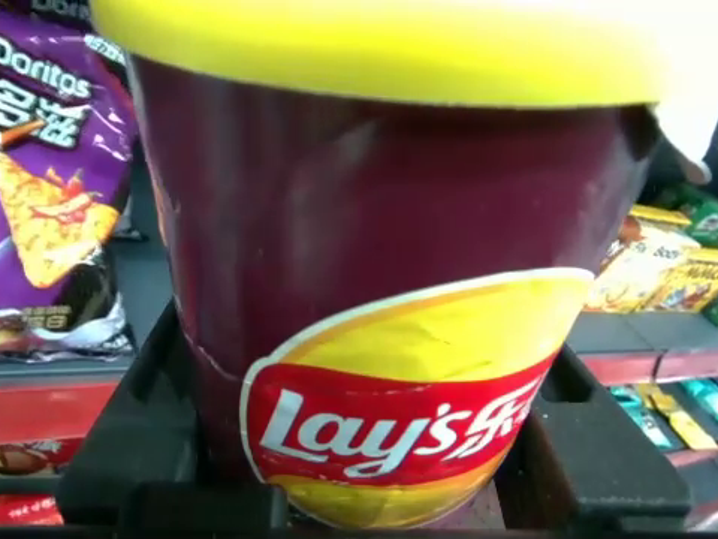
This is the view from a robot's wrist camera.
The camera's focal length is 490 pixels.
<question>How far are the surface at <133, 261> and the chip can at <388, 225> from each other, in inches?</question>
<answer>Looks like 15.6 in.</answer>
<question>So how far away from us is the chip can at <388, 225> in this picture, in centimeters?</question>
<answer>4.9 cm.</answer>
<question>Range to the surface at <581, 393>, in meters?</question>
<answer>That's 0.092 m.</answer>
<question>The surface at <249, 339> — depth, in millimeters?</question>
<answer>The depth is 61 mm.</answer>
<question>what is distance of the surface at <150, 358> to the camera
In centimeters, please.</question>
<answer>Roughly 8.8 cm from the viewpoint.</answer>
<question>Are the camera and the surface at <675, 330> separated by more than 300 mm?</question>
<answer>Yes</answer>
